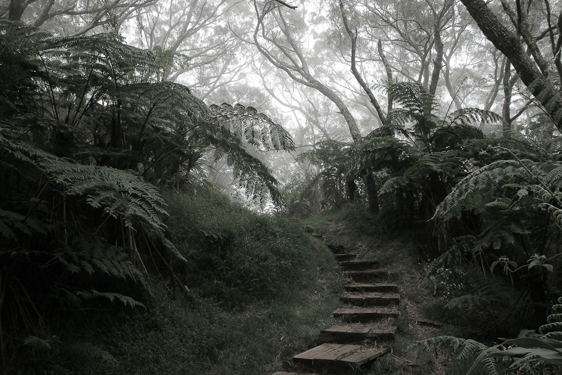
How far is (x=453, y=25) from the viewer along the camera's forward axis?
11.6m

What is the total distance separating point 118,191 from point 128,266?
2.68ft

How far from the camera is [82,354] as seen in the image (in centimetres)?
266

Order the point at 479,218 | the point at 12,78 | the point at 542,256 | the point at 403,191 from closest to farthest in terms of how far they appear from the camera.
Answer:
the point at 542,256 < the point at 12,78 < the point at 479,218 < the point at 403,191

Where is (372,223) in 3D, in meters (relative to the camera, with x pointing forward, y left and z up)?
(7.00, -1.92, -0.76)

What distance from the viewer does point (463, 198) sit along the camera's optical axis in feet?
8.38

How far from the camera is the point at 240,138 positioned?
4.19 metres

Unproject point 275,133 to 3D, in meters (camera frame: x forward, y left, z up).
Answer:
(3.96, 0.06, 0.64)

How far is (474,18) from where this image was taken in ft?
16.5

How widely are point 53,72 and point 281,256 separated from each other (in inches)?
155

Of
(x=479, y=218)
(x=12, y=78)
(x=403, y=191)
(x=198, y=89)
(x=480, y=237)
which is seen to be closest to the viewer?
(x=12, y=78)

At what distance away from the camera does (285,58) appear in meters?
17.8

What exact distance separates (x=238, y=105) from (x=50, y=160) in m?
2.21

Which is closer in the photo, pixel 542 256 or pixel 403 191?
pixel 542 256

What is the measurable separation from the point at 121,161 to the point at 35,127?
0.80 metres

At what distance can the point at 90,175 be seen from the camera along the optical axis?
2387mm

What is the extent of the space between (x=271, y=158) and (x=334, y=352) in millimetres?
24520

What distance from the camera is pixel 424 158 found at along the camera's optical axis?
4.61 m

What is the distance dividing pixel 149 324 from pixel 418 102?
15.4ft

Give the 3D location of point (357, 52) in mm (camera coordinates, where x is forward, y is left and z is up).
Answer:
(17312, -3963, 7049)

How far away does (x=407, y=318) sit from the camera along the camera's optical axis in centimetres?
411

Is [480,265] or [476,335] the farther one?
[480,265]

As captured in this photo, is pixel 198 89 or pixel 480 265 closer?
pixel 480 265
